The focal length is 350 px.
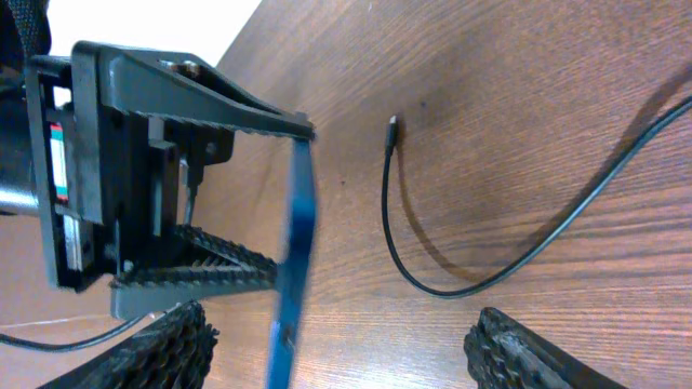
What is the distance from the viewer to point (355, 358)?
297 mm

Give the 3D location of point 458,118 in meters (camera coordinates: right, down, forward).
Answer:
(0.079, -0.051, 0.238)

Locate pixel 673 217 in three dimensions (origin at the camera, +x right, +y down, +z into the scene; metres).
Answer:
(0.143, 0.011, 0.151)

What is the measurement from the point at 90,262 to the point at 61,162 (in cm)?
5.3

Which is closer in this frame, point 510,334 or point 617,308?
point 510,334

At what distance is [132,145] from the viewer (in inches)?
6.40

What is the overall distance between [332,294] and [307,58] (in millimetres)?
259

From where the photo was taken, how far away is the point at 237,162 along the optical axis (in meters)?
0.530

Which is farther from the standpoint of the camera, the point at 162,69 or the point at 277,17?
the point at 277,17

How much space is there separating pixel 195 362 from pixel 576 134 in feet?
0.655

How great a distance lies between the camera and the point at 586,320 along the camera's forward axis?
17.2 cm

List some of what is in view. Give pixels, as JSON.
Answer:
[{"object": "charger cable", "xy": [385, 186]}]

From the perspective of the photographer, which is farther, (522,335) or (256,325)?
(256,325)

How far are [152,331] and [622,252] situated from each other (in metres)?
0.194

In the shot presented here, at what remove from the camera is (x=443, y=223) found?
240mm

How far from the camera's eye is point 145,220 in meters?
0.188

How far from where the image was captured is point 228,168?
55.6 cm

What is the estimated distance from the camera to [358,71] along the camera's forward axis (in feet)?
1.068
